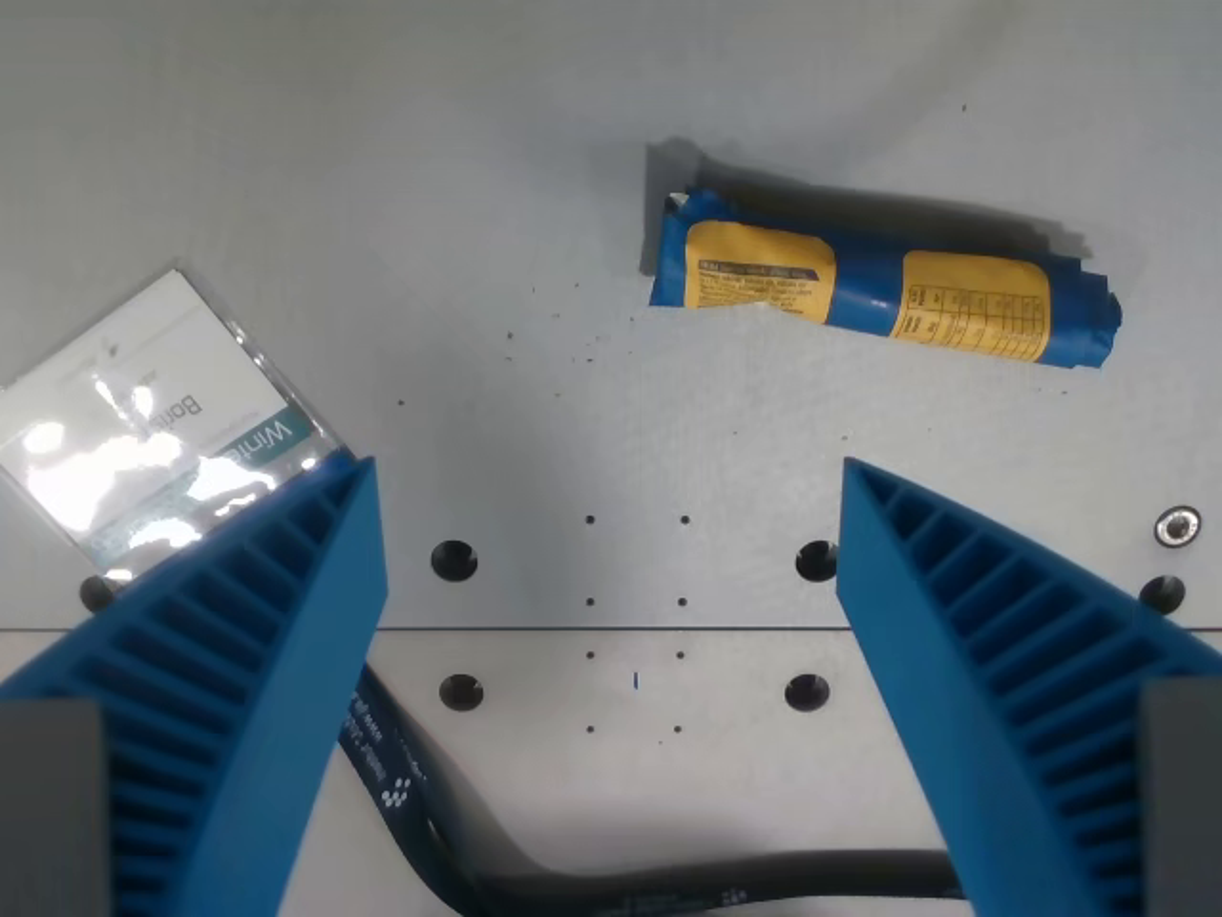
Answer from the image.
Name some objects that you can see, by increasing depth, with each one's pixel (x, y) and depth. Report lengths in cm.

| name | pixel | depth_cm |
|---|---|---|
| blue and yellow roll | [1037, 308] | 37.9 |
| clear plastic packet | [159, 423] | 42.4 |
| small metal ring | [1179, 526] | 44.9 |
| black strap | [382, 744] | 47.3 |

